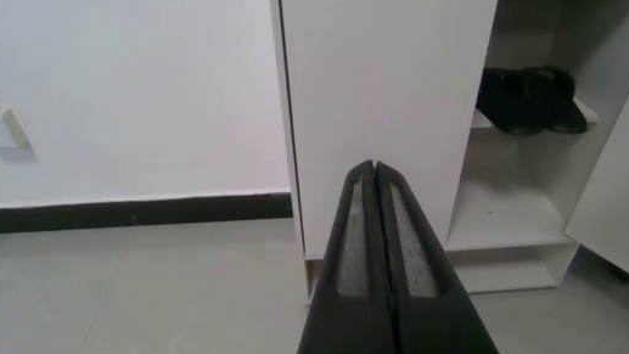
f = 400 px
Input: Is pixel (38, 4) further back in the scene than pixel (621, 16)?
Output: yes
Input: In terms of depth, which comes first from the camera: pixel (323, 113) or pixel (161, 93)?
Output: pixel (323, 113)
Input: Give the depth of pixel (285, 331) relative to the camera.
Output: 0.651 m
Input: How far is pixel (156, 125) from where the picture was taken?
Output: 0.726 m
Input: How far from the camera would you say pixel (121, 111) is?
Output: 0.709 m
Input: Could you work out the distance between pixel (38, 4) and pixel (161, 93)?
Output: 0.201 m
